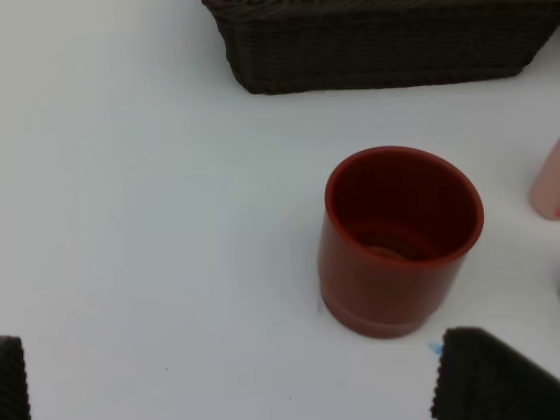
**Question:** Is the red cup narrower than 2 inches or not?
A) No
B) Yes
**Answer:** A

**Question:** If we moved the dark basket at 374,10 instead of the camera, which way sideways would it need to go to be horizontally centred in the photo?
A) right
B) left
**Answer:** B

**Question:** Vertically in the frame, which direction is the dark basket at 374,10 from the red cup: down or up?
A) down
B) up
**Answer:** B

